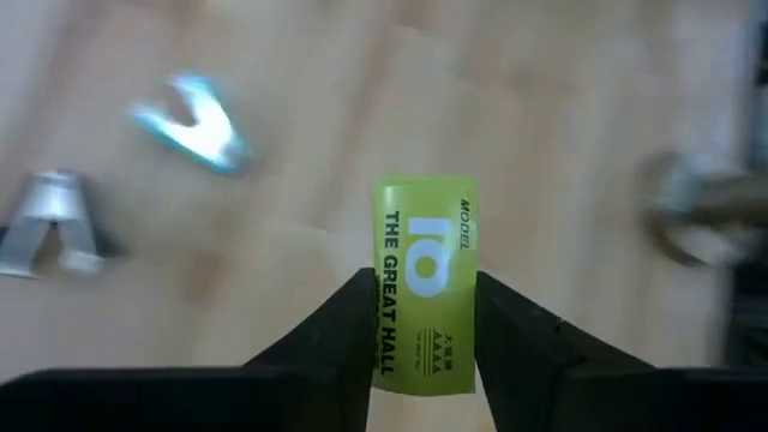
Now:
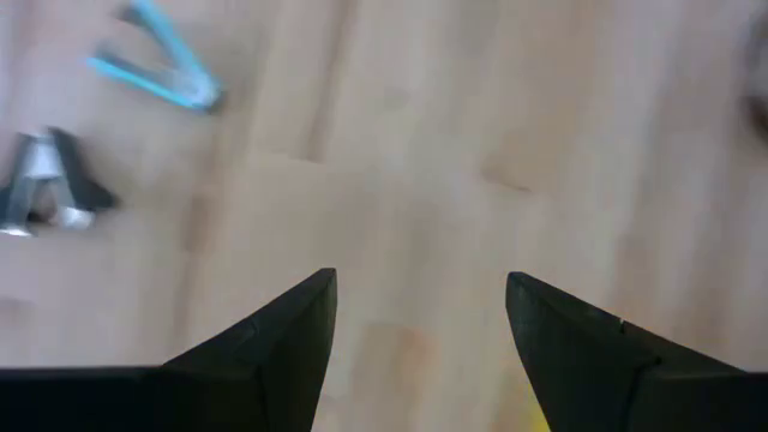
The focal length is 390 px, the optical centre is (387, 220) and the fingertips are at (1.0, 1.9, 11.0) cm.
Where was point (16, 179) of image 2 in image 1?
[14, 219]
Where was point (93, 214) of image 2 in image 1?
[102, 260]
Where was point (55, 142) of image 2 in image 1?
[73, 186]
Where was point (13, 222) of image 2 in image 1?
[11, 263]
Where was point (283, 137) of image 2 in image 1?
[301, 206]
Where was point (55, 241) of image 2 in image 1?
[55, 285]
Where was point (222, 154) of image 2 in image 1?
[240, 215]
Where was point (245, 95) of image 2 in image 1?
[270, 162]
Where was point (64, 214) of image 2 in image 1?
[71, 258]
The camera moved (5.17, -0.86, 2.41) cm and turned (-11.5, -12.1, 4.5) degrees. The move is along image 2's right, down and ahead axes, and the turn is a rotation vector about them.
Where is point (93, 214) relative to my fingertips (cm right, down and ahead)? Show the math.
In image 1: (102, 260)
Lens distortion: small
With the camera's turn undone = (102, 260) rotated by (11.5, 12.1, -4.5) degrees = (214, 198)
Parallax in x = 214 - 93 = 121 px
Pixels from centre = 214 - 387 = -173 px
Depth = (focal length * move right - pixels from centre * move ahead) / parallax = (390 * 5.17 - (-173) * 2.41) / 121 = (2016.3 - (-416.93)) / 121 = 2433.23 / 121 = 20.1 cm
Right of the camera ≈ -15.4 cm
Down from the camera ≈ -0.3 cm
From the fingertips = (right, down, depth) - fingertips = (-15.4, -0.3, 20.1) - (1.0, 1.9, 11.0) = (-16.4, -2.2, 9.1) cm
Between the fingers? no
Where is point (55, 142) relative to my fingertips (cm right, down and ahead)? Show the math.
In image 1: (73, 186)
Lens distortion: small
With the camera's turn undone = (73, 186) rotated by (11.5, 12.1, -4.5) degrees = (180, 134)
Parallax in x = 180 - 55 = 125 px
Pixels from centre = 180 - 387 = -207 px
Depth = (focal length * move right - pixels from centre * move ahead) / parallax = (390 * 5.17 - (-207) * 2.41) / 125 = (2016.3 - (-498.87)) / 125 = 2515.17 / 125 = 20.1 cm
Right of the camera ≈ -17.3 cm
Down from the camera ≈ -4.1 cm
From the fingertips = (right, down, depth) - fingertips = (-17.3, -4.1, 20.1) - (1.0, 1.9, 11.0) = (-18.3, -6.0, 9.1) cm
Between the fingers? no
